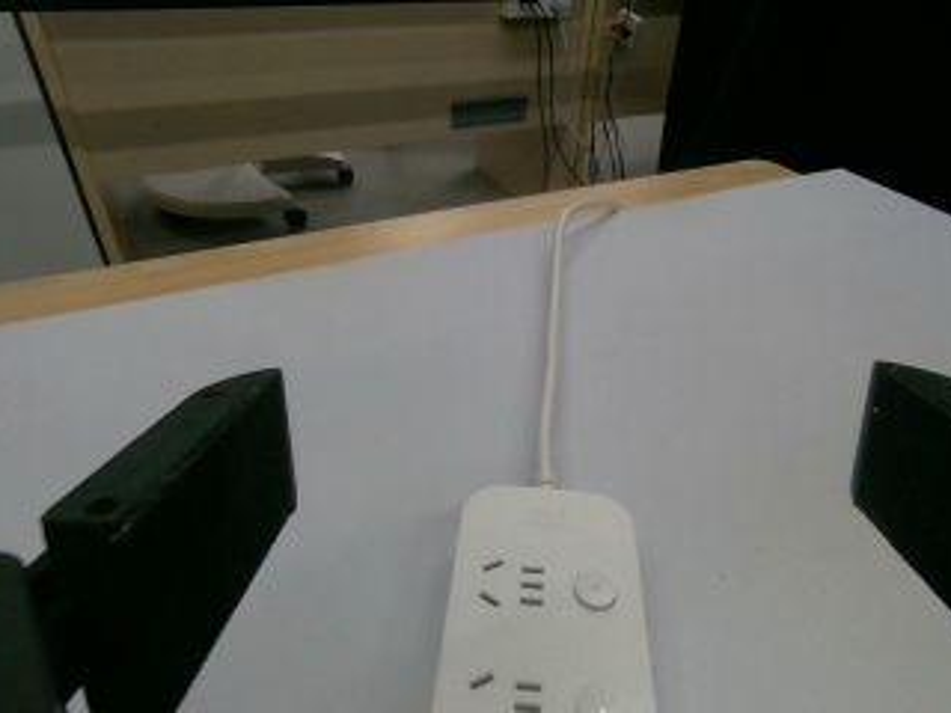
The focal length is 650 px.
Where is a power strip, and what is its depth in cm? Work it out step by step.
Position in the image: (545, 646)
Opposite edges: (450, 600), (640, 600)
Size in pixels = 640 - 450 = 190 px
Actual size ≈ 6.5 cm
Distance from the camera = focal length · actual size / size in pixels = 650 · 6.5 / 190 = 22.2 cm
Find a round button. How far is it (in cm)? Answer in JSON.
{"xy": [595, 586], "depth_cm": 22.3}
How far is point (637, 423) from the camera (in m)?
0.341
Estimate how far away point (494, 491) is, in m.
0.257
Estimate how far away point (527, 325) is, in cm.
41.2
